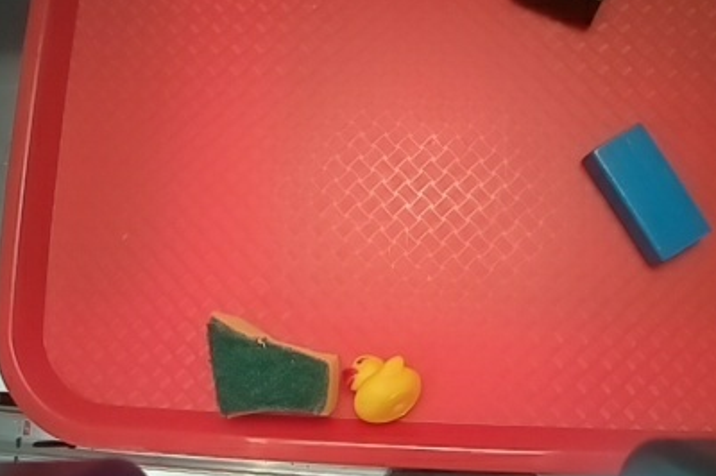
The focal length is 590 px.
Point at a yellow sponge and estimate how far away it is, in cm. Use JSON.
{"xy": [271, 371], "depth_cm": 25.7}
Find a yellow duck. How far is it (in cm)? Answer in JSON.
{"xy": [383, 389], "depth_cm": 25.9}
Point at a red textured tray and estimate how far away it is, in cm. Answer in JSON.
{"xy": [95, 59], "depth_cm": 30.5}
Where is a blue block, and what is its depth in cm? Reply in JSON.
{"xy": [648, 195], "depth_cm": 27.2}
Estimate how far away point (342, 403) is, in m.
0.276
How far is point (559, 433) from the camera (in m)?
0.273
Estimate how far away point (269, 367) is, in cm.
25.7
